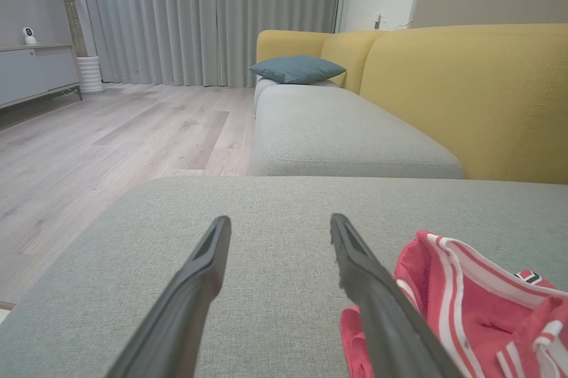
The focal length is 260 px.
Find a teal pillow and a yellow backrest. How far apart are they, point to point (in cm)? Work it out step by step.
Teal pillow: pixel (297, 68), depth ≈ 157.8 cm
Yellow backrest: pixel (495, 94), depth ≈ 63.0 cm
Offset in the image plane ≈ 69.7 cm
Depth offset = 157.8 − 63.0 = 94.8 cm
Distance = √(offset in the image plane² + depth offset²) = √(69.7² + 94.8²) = 117.7 cm
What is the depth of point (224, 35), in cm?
318.4
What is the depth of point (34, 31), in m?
2.187
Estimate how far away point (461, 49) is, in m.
0.758
